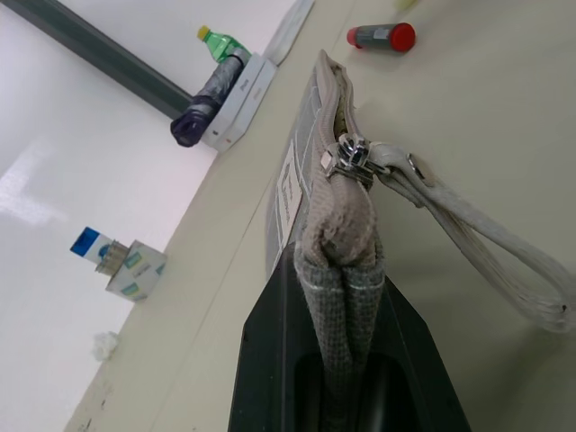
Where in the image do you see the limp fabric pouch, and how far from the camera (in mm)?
(315, 177), 74 mm

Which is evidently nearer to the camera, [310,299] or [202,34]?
[310,299]

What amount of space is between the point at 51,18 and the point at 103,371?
0.821 m

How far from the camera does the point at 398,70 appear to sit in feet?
0.791

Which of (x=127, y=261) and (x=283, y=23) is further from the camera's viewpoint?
(x=283, y=23)

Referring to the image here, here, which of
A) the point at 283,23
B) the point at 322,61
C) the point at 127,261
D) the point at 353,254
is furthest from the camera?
the point at 283,23

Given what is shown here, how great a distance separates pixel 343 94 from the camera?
0.112 metres

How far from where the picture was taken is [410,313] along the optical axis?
2.80 inches

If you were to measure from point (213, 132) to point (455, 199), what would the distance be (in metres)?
0.567

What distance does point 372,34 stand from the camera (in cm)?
28.0

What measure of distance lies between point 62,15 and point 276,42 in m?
0.578

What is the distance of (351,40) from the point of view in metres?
0.327

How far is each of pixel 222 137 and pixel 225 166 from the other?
57mm

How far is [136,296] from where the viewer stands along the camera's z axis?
0.559 meters

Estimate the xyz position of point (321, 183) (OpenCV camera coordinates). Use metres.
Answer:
(0.007, -0.007, 0.070)

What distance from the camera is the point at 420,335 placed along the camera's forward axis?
0.217ft

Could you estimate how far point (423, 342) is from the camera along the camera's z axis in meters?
0.065

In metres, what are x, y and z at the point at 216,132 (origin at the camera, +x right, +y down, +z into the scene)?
(-0.120, -0.145, 0.599)
